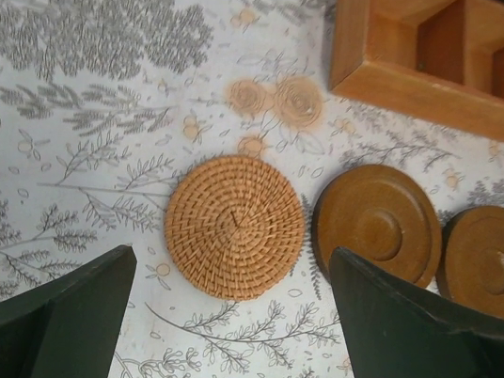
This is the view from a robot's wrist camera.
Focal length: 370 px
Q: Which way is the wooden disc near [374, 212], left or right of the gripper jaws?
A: right
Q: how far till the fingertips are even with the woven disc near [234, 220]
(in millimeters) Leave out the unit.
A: 73
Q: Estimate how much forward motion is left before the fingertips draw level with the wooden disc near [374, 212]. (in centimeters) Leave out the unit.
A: 9.6
